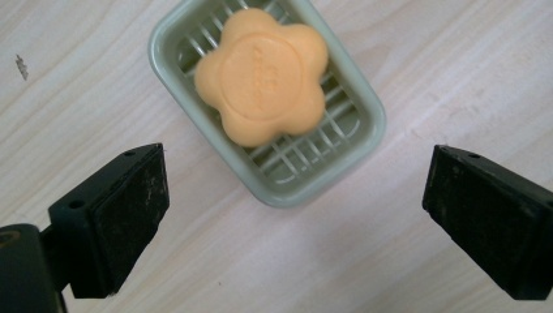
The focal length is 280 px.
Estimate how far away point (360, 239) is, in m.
0.194
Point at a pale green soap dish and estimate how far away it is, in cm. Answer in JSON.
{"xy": [287, 170], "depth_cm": 16.9}
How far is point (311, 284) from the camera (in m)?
0.202
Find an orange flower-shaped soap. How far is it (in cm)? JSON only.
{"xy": [258, 76], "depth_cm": 12.7}
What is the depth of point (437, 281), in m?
0.197
